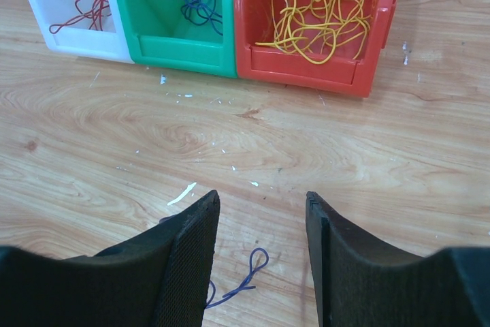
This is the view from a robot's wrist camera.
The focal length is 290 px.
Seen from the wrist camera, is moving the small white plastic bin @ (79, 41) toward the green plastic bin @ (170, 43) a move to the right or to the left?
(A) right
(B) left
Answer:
(A) right
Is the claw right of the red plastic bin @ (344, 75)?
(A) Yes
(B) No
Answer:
(B) No
